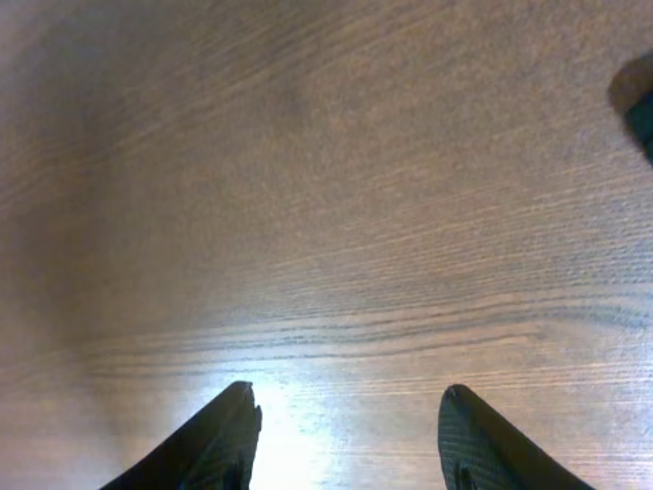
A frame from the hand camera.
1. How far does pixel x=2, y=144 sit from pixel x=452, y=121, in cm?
37.4
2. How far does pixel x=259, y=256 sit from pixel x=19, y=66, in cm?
24.5
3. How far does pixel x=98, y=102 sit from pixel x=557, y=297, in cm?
32.2
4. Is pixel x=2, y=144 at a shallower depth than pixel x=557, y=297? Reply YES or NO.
NO.
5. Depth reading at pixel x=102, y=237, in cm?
35.5
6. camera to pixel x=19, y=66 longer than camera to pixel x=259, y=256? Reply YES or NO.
YES.
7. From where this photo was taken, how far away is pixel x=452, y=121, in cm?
21.7
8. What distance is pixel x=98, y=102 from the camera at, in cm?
31.9
